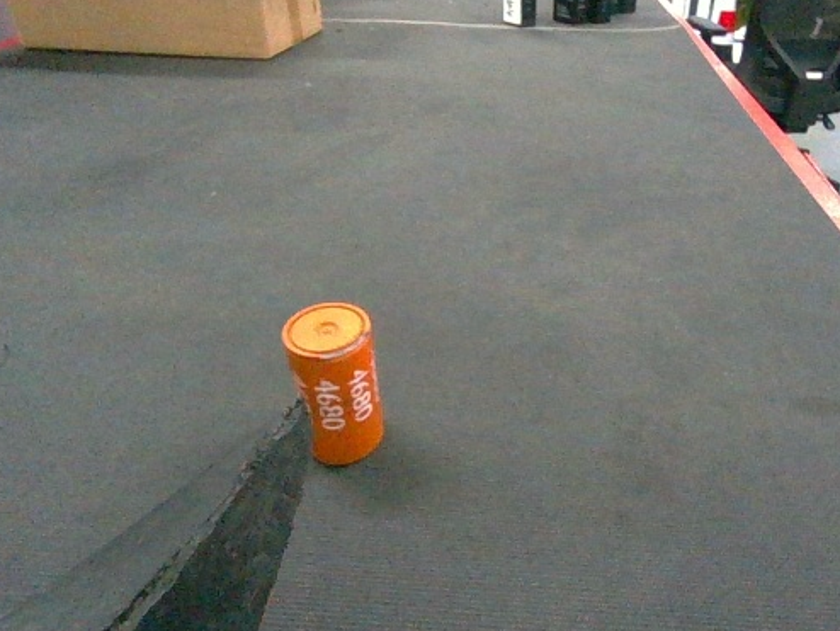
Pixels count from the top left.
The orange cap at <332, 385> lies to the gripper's left.
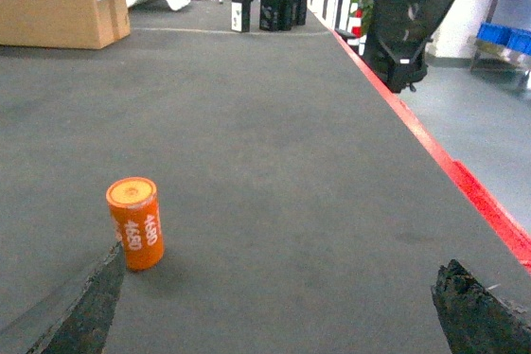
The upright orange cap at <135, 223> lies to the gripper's left.
